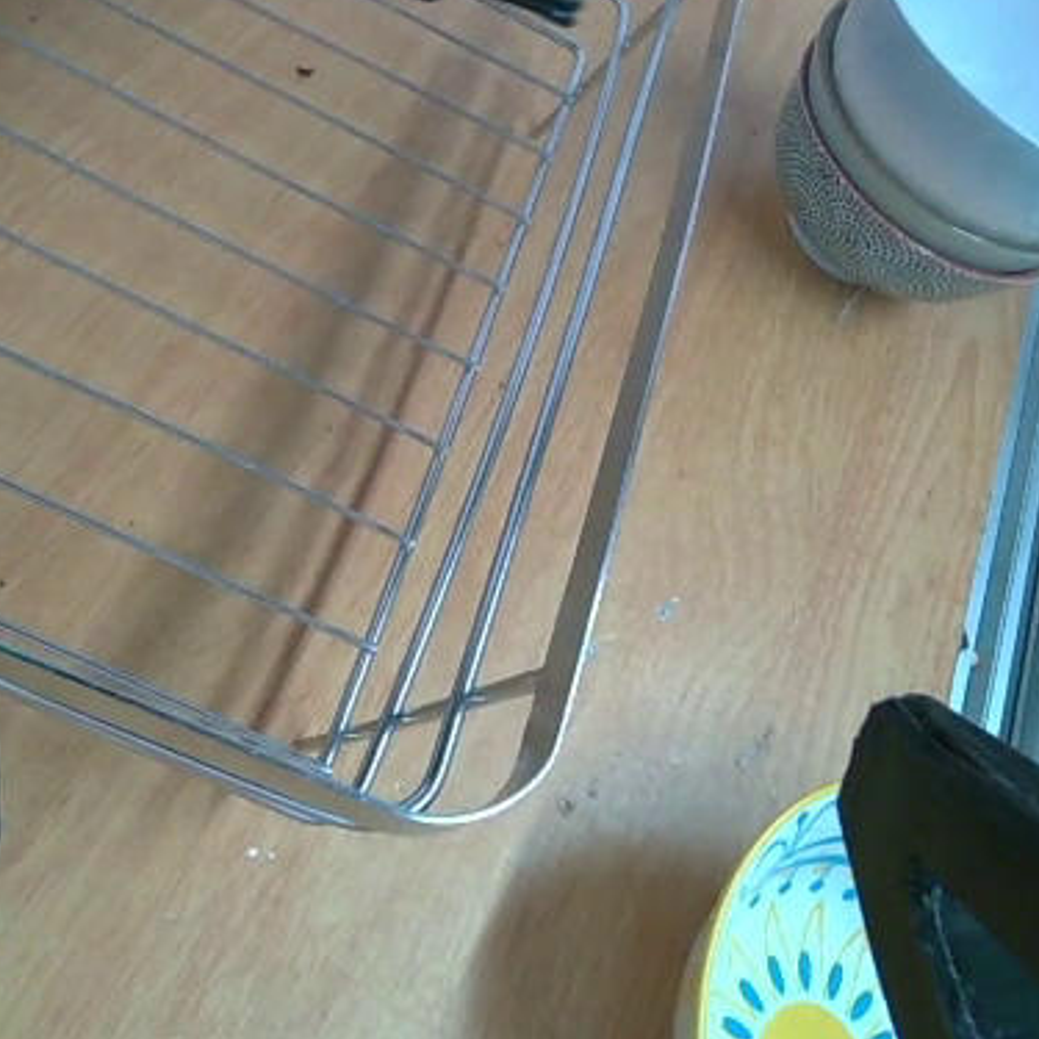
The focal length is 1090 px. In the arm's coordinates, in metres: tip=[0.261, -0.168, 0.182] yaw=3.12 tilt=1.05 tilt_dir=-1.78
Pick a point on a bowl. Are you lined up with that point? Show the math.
Bowl: at (984, 156)
Going straight down, the gripper lands at: (166, 930)
Error right in the picture ≈ 0.204 m
Error up in the picture ≈ 0.209 m
Picture right, in the arm's axes = (cos(yaw), sin(yaw)) = (cos(3.12), sin(3.12)) = (-1.000, 0.022)
Picture up, in the arm's axes = (-sin(yaw), cos(yaw)) = (-0.022, -1.000)
Move = error right × picture right + error up × picture up = 0.204 × (-1.000, 0.022) + 0.209 × (-0.022, -1.000) = (-0.209, -0.205) m
Goal = tip + move = (0.261, -0.168) + (-0.209, -0.205) = (0.052, -0.373) m
Length of the move = √((-0.209)² + (-0.205)²) = 0.293 m
Lined up (within 0.02 m)? 0.293 ≥ 0.02, so no
